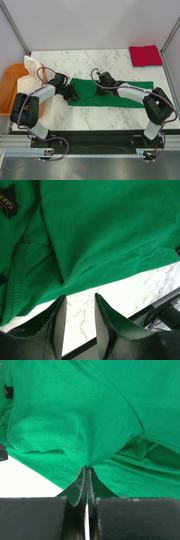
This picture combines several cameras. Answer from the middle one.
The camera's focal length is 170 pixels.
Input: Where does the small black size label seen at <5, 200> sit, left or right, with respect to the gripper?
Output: That's left.
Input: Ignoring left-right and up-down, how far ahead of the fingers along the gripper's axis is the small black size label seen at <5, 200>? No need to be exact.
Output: 2 cm along the approach axis.
